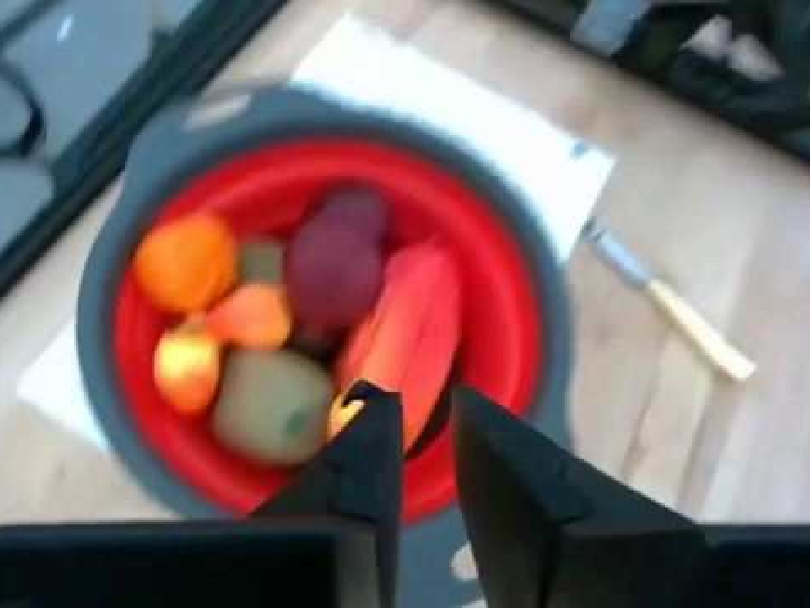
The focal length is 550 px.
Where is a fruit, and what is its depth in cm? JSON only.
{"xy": [186, 254], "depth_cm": 23.7}
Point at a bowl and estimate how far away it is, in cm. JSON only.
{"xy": [260, 176], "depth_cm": 26.7}
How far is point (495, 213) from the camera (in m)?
0.27
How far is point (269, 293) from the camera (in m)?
0.24
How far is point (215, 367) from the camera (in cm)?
22.9
